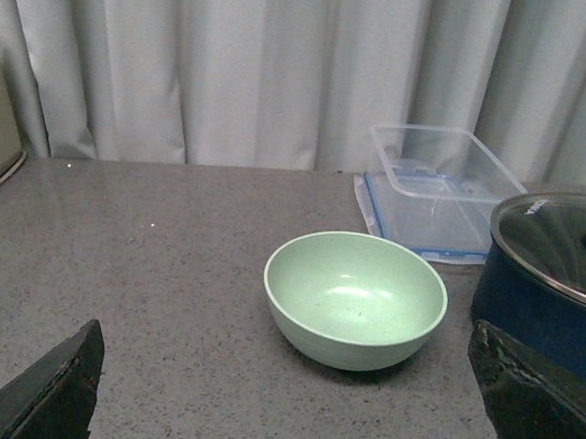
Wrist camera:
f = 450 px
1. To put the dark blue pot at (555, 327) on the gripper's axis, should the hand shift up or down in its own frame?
To aim directly at the dark blue pot at (555, 327), the end effector must shift, in its own frame, down.
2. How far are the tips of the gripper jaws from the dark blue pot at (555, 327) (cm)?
Around 28.3 cm to the dark blue pot at (555, 327).
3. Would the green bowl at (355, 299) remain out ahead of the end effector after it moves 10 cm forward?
yes
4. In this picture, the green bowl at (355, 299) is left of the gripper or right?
Right, I think.
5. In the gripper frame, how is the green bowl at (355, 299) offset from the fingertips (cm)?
Measured from the fingertips in gripper coordinates, the green bowl at (355, 299) lies 9.2 cm to the right, 17.9 cm down and 23.5 cm forward.
